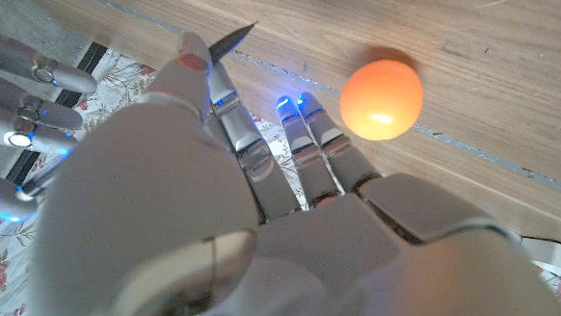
What's the depth to the orange ball at (381,101)?
a: 32.3 centimeters
b: 50.1 centimeters
c: 20.8 centimeters
d: 13.4 centimeters
-> c
What's farther from the viewpoint: the spot at pixel (422,134) or the spot at pixel (88,45)?
a: the spot at pixel (422,134)
b: the spot at pixel (88,45)
-> b
How distant is the spot at pixel (486,131) from the orange ball at (381,101)?
a: 15.5 centimeters
b: 7.7 centimeters
c: 3.8 centimeters
-> a
Of the spot at pixel (517,68) and the spot at pixel (451,130), which sits deeper in the scene?
a: the spot at pixel (517,68)
b: the spot at pixel (451,130)
-> b
Is it more than 10 centimeters from the camera to the spot at pixel (486,131)?
a: No
b: Yes
-> b
the depth at the spot at pixel (476,173)?
a: 18.7 centimeters
b: 67.9 centimeters
c: 9.8 centimeters
d: 35.7 centimeters
-> d
depth of the spot at pixel (457,17)
a: 16.8 centimeters
b: 9.6 centimeters
c: 5.4 centimeters
-> a
